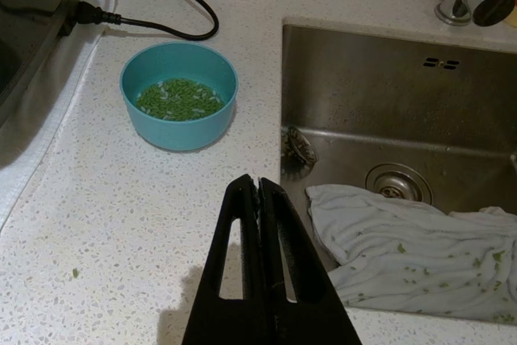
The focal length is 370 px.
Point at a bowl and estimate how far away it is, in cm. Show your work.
Location: (179, 93)
Endpoints: (124, 96), (235, 96)
Apparent size = 235 - 124 = 111 px
True size ~ 10.6 cm
Depth = focal length * true size / apparent size = 370 * 10.6 / 111 = 35.3 cm
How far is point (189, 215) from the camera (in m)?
0.316
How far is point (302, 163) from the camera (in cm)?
59.8
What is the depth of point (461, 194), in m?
0.596
